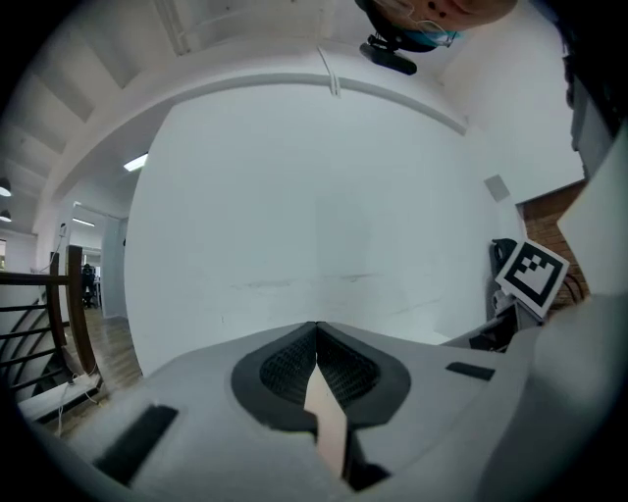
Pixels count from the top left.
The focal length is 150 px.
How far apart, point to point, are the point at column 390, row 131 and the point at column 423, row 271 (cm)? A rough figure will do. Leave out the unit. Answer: 74
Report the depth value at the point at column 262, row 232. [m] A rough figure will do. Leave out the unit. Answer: 0.47
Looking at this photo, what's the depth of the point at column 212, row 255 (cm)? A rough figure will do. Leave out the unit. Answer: 44
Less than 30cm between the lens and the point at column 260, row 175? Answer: nope
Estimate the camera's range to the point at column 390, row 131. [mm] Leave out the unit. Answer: 622
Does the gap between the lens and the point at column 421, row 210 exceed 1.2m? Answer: nope
